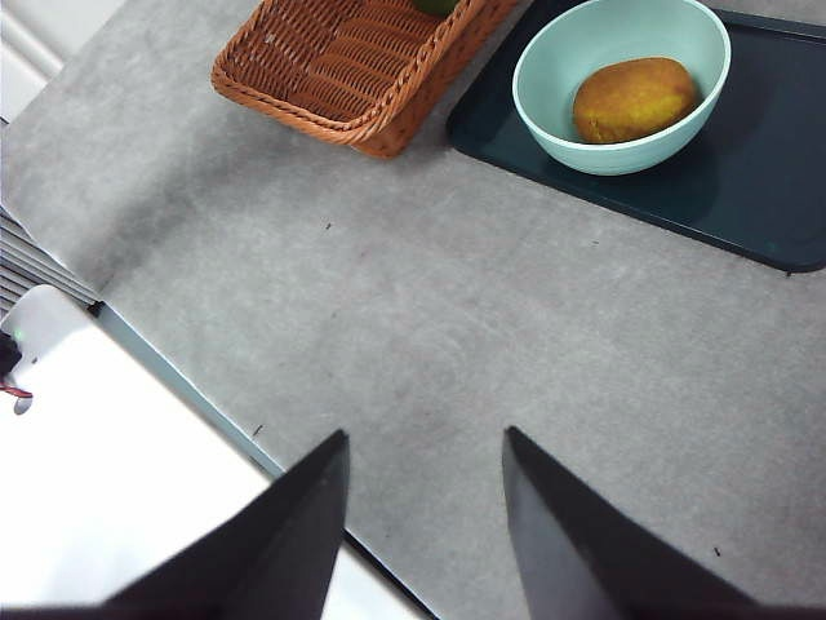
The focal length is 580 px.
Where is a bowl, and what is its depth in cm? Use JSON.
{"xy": [555, 92], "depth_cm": 38.9}
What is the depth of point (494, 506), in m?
0.316
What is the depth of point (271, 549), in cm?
7.8
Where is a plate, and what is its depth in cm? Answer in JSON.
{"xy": [762, 193], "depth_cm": 33.5}
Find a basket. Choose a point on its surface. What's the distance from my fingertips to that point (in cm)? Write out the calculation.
Where the fingertips would meet: pixel (427, 448), depth ≈ 12.3 cm
Basket: pixel (350, 63), depth ≈ 50.2 cm
Forward = object depth − fingertip depth = 50.2 − 12.3 = 37.9 cm
Right of the fingertips ≈ -6.4 cm
Down from the fingertips ≈ -24.0 cm
Distance = √(forward² + right² + down²) = √(37.9² + (-6.4)² + (-24.0)²) = 45.3 cm
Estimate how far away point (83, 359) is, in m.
0.472
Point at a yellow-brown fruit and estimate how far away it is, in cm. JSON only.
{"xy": [638, 100], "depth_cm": 33.8}
